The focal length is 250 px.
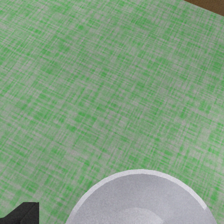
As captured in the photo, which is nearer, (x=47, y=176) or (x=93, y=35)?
(x=47, y=176)

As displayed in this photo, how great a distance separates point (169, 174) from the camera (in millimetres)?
203

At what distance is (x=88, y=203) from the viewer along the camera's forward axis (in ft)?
0.54

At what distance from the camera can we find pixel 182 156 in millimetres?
208

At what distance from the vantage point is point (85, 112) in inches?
8.75

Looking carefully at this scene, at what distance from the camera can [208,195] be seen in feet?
0.64

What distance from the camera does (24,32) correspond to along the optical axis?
0.25 metres

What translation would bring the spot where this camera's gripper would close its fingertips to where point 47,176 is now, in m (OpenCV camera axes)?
(-0.065, -0.008, 0.060)

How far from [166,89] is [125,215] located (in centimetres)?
11.7

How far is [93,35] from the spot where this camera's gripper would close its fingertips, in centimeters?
18.1

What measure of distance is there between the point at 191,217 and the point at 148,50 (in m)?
0.16

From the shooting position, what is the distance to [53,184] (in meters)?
0.20

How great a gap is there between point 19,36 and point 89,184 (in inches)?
6.39

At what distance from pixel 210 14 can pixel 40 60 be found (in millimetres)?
189

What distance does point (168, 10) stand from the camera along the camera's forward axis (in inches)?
10.56

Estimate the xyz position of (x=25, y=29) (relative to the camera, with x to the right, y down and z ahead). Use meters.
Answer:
(-0.089, -0.085, 0.256)

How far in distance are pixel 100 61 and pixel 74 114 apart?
0.199ft

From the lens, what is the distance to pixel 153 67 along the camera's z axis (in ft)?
0.79

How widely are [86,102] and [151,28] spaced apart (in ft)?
0.35

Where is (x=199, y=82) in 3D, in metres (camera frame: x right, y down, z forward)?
(0.085, -0.028, 0.235)

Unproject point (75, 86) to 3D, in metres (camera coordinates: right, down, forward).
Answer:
(-0.034, -0.024, 0.232)
